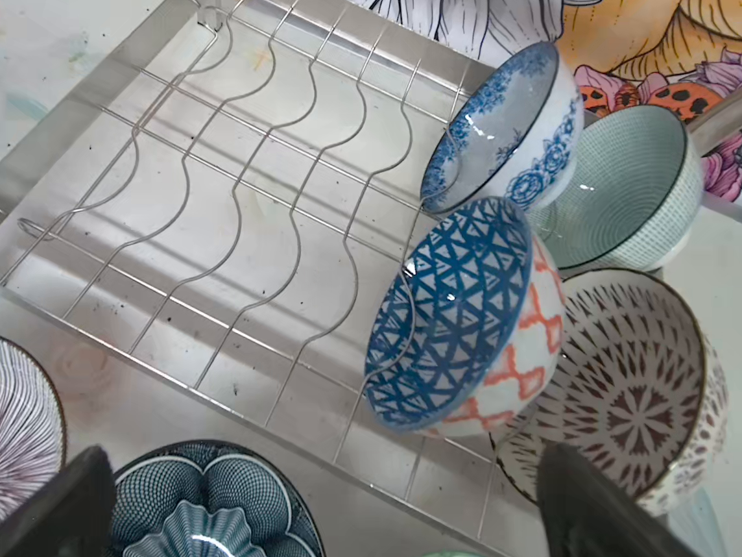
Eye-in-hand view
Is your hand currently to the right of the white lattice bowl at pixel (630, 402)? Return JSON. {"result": false}
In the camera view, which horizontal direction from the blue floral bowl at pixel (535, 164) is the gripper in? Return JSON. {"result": "left"}
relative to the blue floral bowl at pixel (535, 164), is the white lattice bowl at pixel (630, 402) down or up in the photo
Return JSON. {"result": "down"}
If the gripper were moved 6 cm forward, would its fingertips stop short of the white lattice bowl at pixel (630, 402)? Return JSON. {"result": true}
